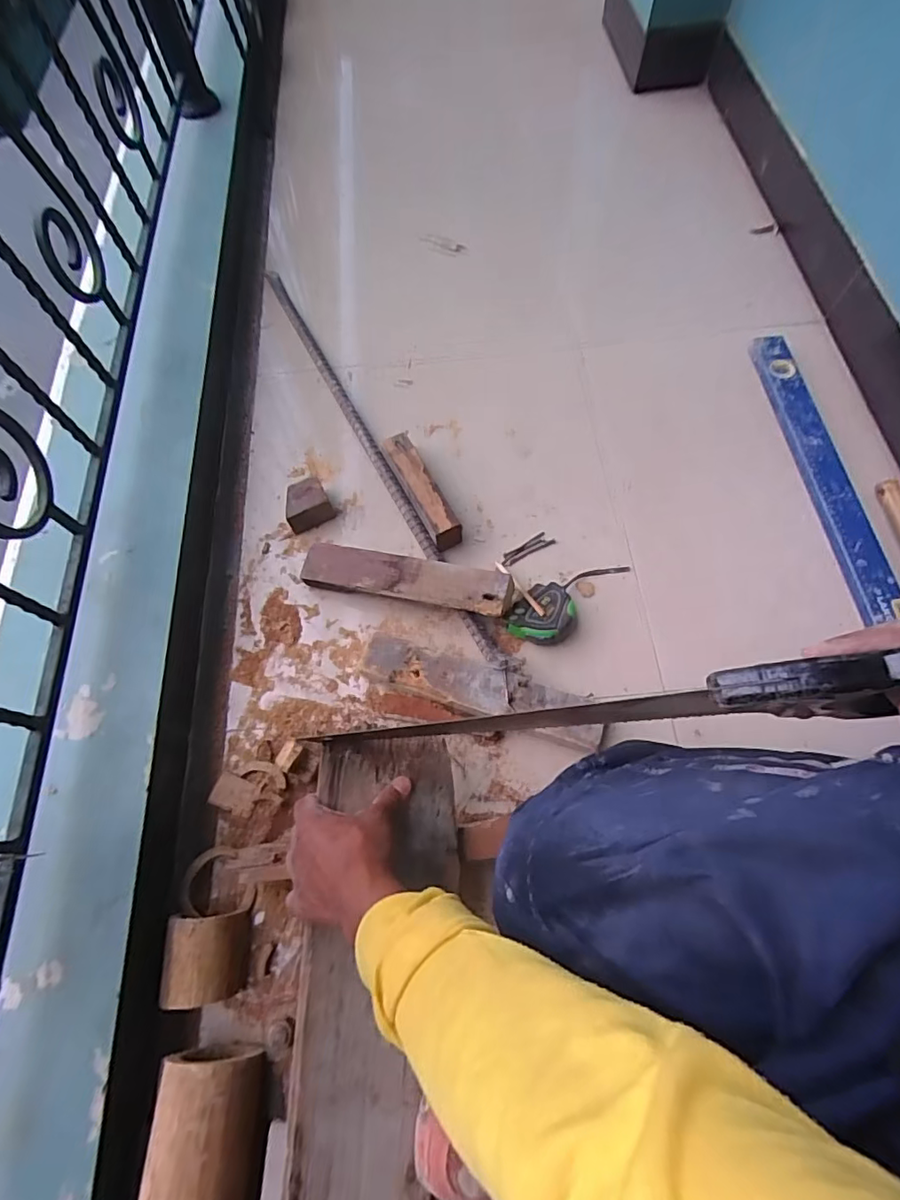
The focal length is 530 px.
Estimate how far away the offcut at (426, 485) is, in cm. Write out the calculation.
Edge pixels: (390, 437), (455, 547)
Physical span ≈ 18.3 cm
Span in the image = √((455 − 390)² + (547 − 437)²) = 128 px
Distance = focal length × physical span ÷ span in the image = 530 × 18.3 ÷ 128 = 75.8 cm
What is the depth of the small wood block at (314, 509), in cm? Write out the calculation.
Edge pixels: (294, 482), (318, 527)
Physical span ≈ 7.4 cm
Span in the image = √((318 − 294)² + (527 − 482)²) = 51 px
Distance = focal length × physical span ÷ span in the image = 530 × 7.4 ÷ 51 = 76.9 cm
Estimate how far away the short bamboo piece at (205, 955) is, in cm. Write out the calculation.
Edge pixels: (202, 916), (202, 1008)
Physical span ≈ 9.5 cm
Span in the image = 1008 − 916 = 92 px
Distance = focal length × physical span ÷ span in the image = 530 × 9.5 ÷ 92 = 54.7 cm
